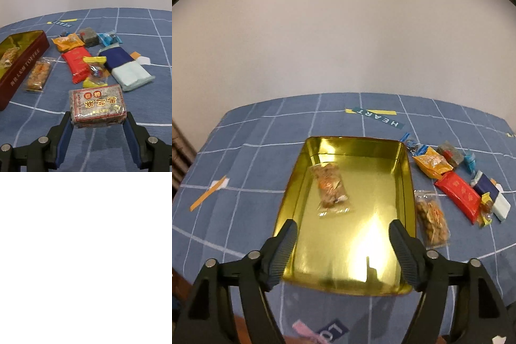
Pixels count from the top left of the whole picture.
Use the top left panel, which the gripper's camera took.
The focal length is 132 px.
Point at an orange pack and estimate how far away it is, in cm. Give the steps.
Location: (68, 42)
Endpoints: (56, 46), (80, 39)
Span in the image = √((80 − 56)² + (46 − 39)²) = 25 px
Physical span ≈ 6.4 cm
Depth = focal length × physical span ÷ span in the image = 132 × 6.4 ÷ 25 = 33.8 cm
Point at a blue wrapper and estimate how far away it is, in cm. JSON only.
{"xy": [109, 38], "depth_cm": 30.0}
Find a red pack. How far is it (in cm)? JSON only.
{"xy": [77, 64], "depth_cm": 26.1}
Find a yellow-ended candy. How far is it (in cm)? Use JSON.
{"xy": [95, 70], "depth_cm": 22.2}
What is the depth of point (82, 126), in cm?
11.1
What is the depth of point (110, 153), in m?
0.154
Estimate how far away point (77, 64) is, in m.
0.261
